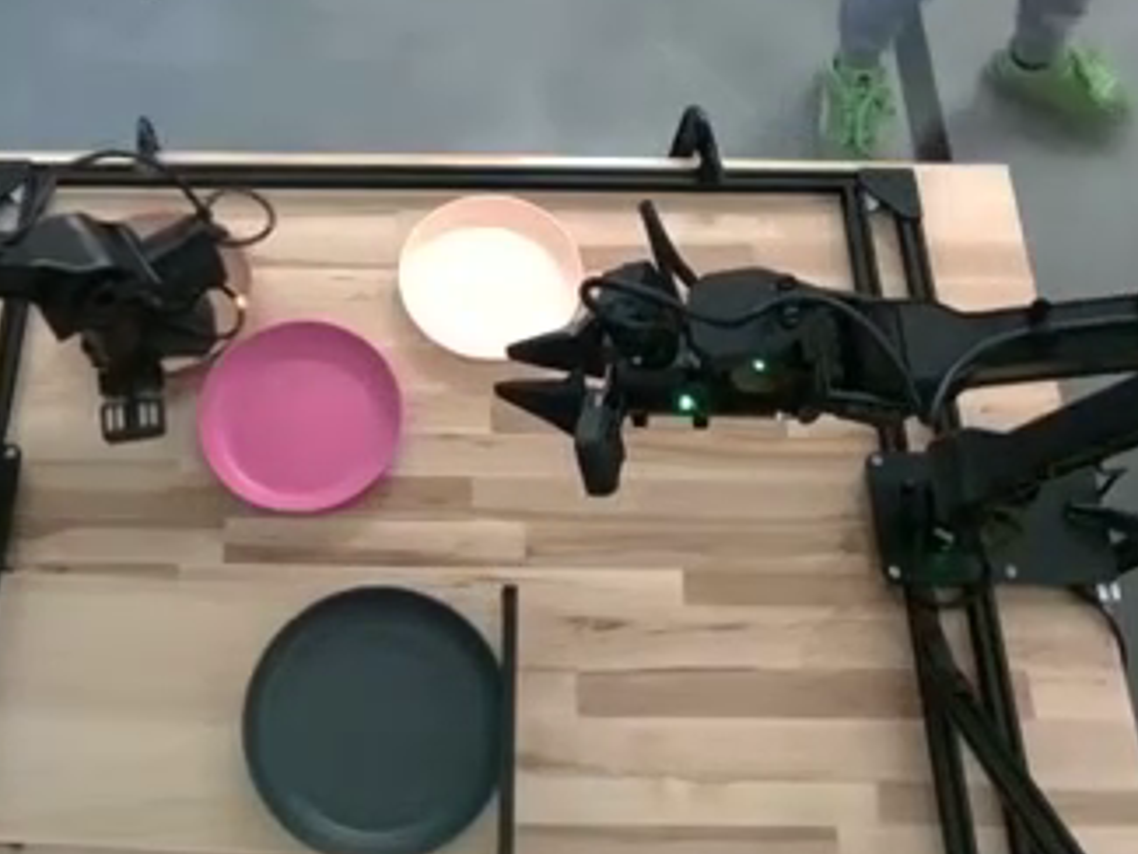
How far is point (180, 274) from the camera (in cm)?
93.0
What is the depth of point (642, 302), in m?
0.703
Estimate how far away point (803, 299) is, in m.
0.643
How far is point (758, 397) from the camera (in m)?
0.714
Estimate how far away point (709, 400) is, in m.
0.728
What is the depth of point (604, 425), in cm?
70.1
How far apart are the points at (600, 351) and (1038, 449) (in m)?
0.354
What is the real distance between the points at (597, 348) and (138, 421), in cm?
43.0
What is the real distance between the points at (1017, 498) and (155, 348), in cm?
72.6
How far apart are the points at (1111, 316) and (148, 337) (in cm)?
71.9
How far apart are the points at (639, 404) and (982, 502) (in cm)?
34.0
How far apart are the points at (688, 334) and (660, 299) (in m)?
0.037
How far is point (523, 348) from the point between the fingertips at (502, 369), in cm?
2.2
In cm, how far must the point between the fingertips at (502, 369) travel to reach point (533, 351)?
2.6
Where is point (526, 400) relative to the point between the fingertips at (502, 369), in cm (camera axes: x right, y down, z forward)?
1.5, 2.2, -2.4
